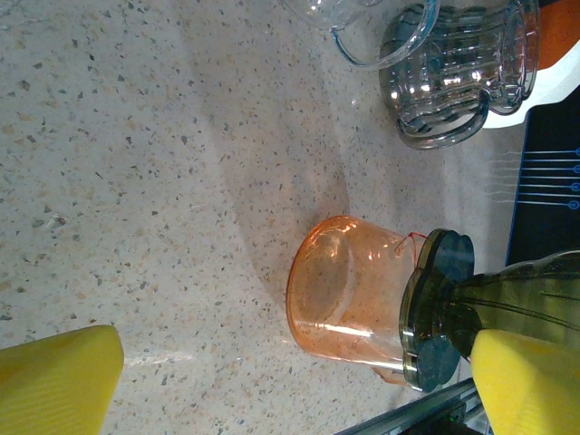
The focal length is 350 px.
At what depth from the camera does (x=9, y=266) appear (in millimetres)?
131

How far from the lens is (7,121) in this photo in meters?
0.127

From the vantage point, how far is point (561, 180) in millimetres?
711

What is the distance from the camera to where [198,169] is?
0.608ft

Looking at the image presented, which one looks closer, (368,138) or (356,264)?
(356,264)

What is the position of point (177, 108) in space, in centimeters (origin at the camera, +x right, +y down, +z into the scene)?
(-5.6, -5.4, 17.3)

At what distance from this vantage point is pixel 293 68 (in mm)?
228

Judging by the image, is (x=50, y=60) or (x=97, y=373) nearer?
(x=97, y=373)

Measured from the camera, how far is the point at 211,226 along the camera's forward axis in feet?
0.638

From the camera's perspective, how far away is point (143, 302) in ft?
0.558

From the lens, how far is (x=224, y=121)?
7.65 inches

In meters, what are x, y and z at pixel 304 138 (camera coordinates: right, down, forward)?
(0.010, -0.054, 0.242)

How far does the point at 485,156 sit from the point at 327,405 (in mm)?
444

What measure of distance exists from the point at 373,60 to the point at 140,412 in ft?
0.972

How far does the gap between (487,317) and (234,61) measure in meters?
0.187

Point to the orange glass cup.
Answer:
[350,285]

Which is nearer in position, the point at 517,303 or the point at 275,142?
the point at 517,303

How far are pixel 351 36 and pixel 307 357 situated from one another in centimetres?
24.7
